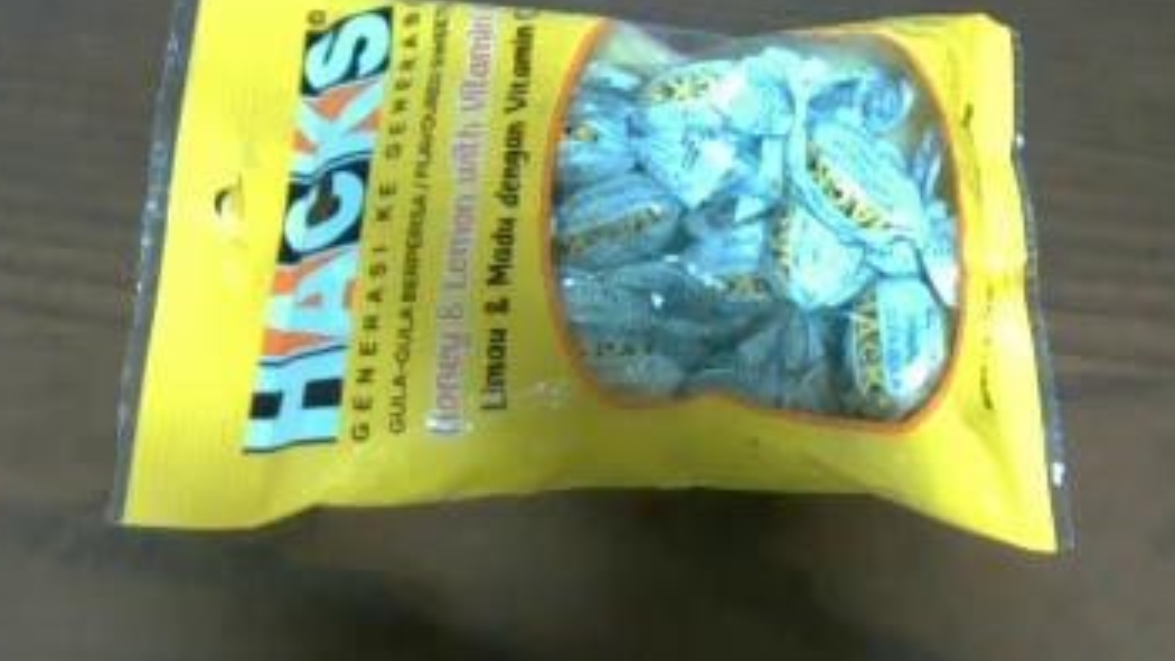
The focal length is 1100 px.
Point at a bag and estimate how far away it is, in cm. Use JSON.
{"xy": [565, 253], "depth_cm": 18.6}
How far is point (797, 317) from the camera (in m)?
0.192
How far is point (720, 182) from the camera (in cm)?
19.3
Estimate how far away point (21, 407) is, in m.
0.203
